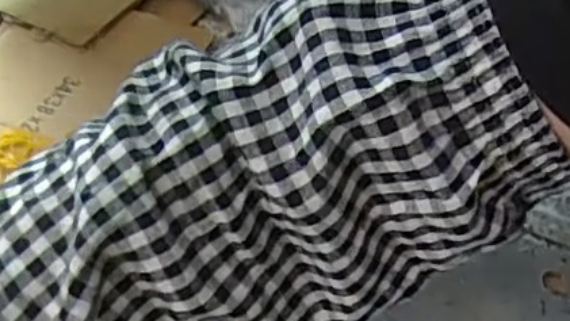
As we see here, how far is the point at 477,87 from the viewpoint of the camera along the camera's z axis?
0.25 meters

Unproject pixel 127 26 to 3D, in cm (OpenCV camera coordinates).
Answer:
(-13.3, -11.4, 66.1)

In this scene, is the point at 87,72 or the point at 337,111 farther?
the point at 87,72

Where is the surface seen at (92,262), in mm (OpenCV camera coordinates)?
(-64, 34, 262)

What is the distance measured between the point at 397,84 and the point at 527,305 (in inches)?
12.13

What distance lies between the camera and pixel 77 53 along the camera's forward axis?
24.80 inches

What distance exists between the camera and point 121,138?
0.886 feet

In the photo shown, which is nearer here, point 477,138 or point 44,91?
point 477,138

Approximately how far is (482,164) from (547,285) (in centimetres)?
29.2

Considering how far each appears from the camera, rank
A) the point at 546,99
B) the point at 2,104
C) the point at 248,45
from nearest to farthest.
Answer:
the point at 546,99
the point at 248,45
the point at 2,104

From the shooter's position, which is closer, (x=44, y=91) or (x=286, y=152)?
(x=286, y=152)

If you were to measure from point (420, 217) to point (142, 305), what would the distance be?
0.10 meters

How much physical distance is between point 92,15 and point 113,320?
437mm

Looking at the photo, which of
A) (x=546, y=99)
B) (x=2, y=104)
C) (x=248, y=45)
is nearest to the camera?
(x=546, y=99)

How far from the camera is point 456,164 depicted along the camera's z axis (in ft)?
0.85

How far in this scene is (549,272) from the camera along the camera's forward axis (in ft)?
1.72

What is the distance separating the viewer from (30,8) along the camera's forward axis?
652mm

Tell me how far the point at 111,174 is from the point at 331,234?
7.8cm

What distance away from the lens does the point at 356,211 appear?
0.28 m

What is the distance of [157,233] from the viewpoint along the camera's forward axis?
0.27m

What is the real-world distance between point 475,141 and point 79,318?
144mm

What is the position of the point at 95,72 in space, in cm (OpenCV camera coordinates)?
(-15.3, -7.1, 62.8)

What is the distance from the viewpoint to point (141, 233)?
265mm
